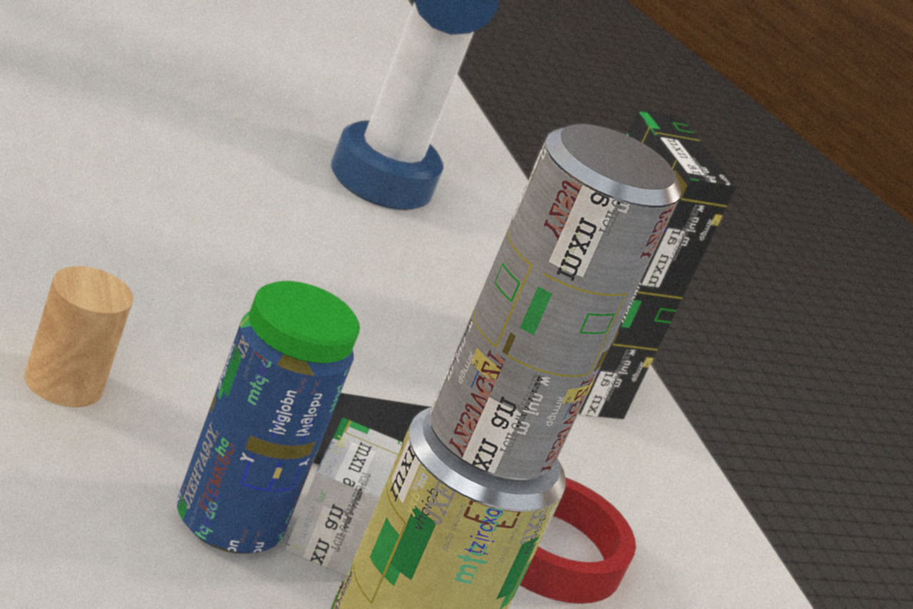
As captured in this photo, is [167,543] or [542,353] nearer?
[542,353]

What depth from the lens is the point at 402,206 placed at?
154.0 cm

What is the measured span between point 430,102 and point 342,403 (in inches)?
12.99

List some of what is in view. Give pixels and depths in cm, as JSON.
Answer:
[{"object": "cylinder", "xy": [78, 336], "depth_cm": 115.4}, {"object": "jar", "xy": [268, 416], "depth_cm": 106.6}]

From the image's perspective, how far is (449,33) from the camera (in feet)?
4.831

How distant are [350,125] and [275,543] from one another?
0.512m

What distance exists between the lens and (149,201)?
142.0 cm

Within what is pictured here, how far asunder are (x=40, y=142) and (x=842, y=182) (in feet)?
8.763

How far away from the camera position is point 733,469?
9.223 ft

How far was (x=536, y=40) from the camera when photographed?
3.955 meters

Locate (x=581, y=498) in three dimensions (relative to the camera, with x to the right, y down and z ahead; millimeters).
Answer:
(78, 121, 1252)

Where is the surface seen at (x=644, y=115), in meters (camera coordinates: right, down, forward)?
(0.126, -0.127, 1.350)

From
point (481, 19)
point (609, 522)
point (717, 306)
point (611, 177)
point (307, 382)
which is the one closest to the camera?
point (611, 177)

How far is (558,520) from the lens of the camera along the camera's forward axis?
1261 millimetres

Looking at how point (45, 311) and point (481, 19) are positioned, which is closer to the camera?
point (45, 311)

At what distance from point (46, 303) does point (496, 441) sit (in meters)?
0.479

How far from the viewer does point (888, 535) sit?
2808 millimetres

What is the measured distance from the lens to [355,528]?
1121 millimetres
